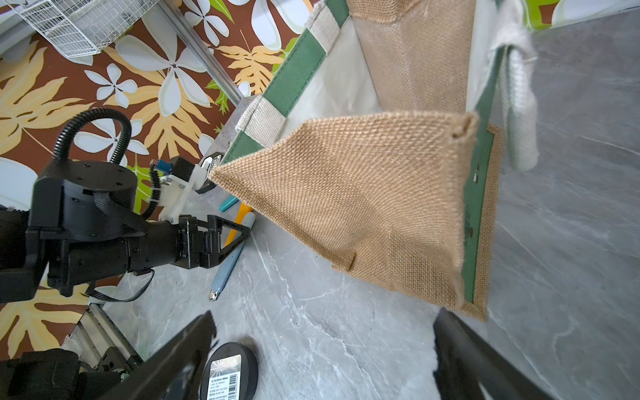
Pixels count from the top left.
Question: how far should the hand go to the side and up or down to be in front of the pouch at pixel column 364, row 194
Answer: 37 mm right, then 7 mm up.

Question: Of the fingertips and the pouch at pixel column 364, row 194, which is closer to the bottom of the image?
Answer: The fingertips.

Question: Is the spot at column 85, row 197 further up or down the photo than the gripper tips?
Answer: Up.

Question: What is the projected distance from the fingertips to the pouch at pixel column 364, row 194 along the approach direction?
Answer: Approximately 109 mm.

